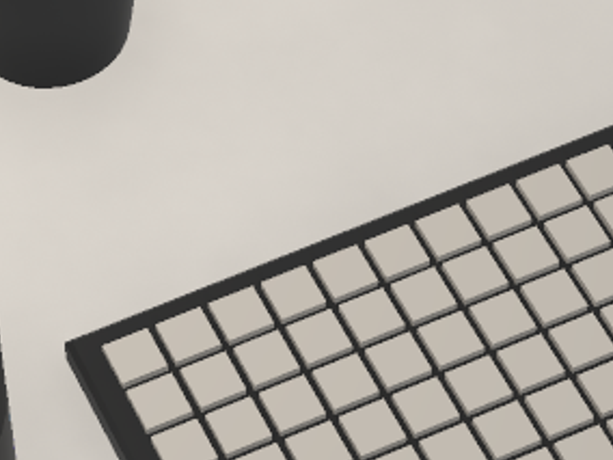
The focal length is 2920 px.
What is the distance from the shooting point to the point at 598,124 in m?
1.019

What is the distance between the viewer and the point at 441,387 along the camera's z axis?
36.86 inches

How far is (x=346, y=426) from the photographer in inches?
36.51

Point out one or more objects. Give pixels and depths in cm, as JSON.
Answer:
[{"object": "keyboard", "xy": [603, 322], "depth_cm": 95.5}]

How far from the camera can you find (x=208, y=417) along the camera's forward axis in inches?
36.55

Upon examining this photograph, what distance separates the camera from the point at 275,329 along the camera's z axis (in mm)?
951
